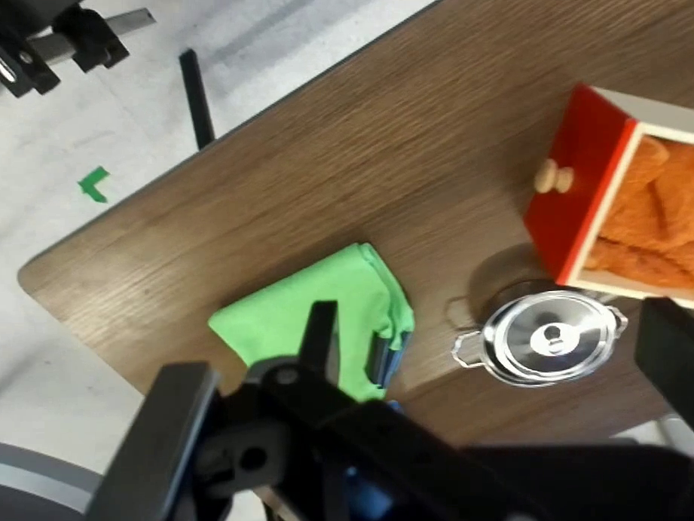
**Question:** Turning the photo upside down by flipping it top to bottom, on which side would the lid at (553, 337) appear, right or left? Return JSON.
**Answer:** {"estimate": "right"}

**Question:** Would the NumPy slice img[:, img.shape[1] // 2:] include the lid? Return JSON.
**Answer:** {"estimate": "yes"}

